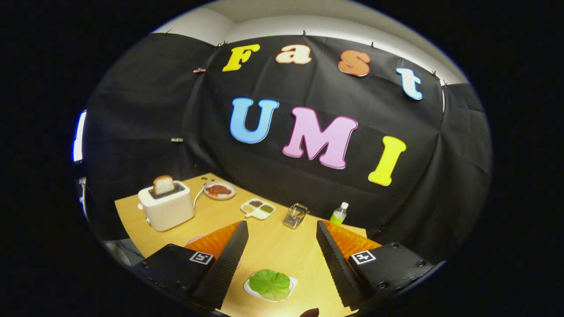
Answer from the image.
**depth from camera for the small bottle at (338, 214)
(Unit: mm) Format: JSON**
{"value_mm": 545}

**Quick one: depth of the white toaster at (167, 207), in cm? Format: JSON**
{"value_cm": 34.6}

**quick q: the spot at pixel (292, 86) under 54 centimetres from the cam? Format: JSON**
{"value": false}

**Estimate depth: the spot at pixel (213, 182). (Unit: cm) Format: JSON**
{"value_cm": 80.3}

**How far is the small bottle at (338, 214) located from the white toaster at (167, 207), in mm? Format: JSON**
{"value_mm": 661}

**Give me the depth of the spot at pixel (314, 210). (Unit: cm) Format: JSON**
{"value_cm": 80.5}

